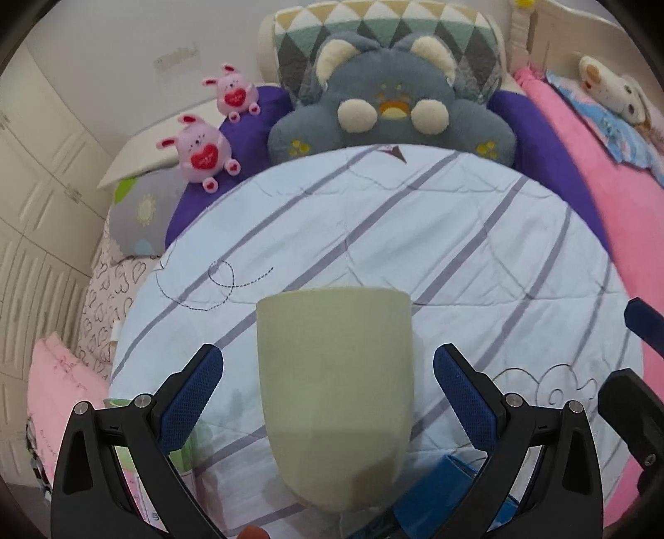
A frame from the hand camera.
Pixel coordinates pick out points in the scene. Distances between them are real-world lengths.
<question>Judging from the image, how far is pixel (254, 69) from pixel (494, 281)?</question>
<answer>87.0 cm</answer>
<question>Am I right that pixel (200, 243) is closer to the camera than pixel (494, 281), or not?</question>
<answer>no</answer>
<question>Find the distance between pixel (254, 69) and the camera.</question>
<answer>60.4 cm</answer>
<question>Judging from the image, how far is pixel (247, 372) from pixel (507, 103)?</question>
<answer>79.4 cm</answer>
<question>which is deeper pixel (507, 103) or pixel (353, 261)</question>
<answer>pixel (507, 103)</answer>
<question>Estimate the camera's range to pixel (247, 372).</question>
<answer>16.3 cm</answer>
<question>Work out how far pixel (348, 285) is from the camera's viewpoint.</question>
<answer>17.5 cm</answer>
